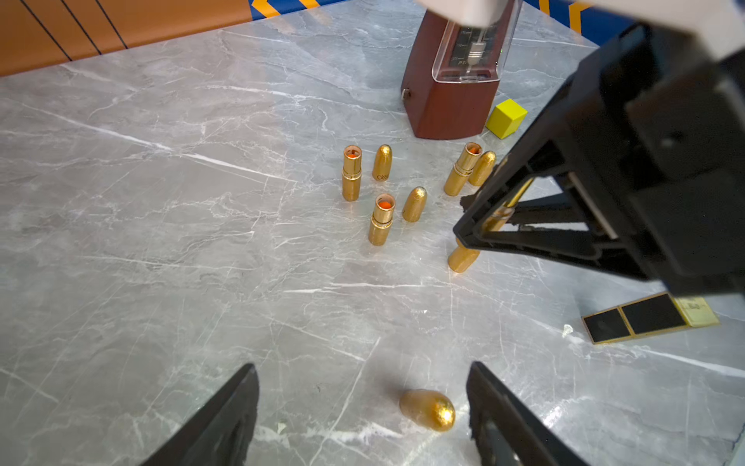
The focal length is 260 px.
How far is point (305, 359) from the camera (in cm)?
20.6
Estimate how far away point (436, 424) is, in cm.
13.5
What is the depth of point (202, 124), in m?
0.32
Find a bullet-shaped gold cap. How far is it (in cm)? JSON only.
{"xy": [417, 198], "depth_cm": 24.6}
